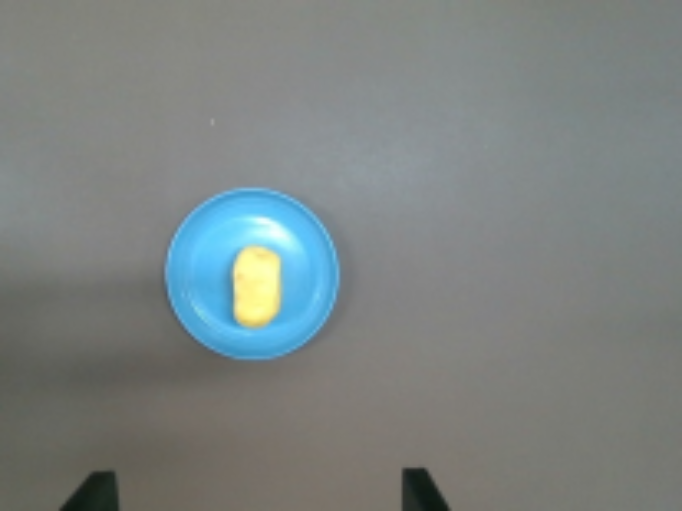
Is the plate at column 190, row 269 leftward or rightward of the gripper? Left.
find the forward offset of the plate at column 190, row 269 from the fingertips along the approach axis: 0.407 m.
